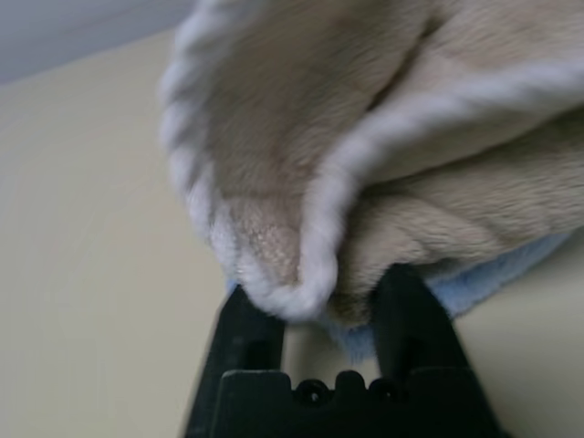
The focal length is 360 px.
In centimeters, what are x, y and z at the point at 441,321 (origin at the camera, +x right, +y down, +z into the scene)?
(3.7, 2.4, 8.4)

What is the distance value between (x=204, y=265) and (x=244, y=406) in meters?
0.127

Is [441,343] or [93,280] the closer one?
[441,343]

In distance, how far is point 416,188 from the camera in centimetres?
10.6

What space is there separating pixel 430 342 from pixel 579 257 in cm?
10.3

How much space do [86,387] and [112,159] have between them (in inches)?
8.82

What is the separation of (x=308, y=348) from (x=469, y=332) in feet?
0.187

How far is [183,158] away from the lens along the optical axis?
3.38 inches

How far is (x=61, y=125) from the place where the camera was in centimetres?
44.2

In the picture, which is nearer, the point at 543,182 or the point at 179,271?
the point at 543,182

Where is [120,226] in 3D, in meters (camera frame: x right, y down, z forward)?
(-0.107, 0.005, 0.231)

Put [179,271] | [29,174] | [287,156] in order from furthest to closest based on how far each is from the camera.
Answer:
1. [29,174]
2. [179,271]
3. [287,156]

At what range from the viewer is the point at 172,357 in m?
0.147

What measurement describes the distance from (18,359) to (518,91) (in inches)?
8.58

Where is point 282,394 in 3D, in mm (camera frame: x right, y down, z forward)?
(-1, 32, 64)

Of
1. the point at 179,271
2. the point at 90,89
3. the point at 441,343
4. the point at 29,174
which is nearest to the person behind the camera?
the point at 441,343

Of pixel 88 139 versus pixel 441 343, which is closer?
pixel 441 343

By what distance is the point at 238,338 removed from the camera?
0.080m

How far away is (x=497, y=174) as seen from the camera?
101 millimetres

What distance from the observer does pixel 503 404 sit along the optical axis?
0.107 m

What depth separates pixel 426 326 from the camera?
0.082 meters

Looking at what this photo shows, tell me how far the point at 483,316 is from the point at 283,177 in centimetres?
8.7

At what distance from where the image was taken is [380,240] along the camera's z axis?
10.5 centimetres
